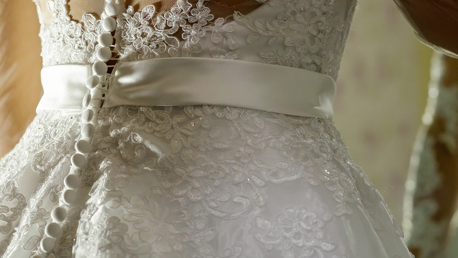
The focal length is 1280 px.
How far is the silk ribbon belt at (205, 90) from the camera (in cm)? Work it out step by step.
Opposite edges: (41, 80), (335, 90)
Physical span: about 25.4 cm
Span in the image = sqrt((335 - 41)^2 + (90 - 80)^2) = 294 px
Distance = focal length * physical span / span in the image = 1280 * 25.4 / 294 = 110.6 cm
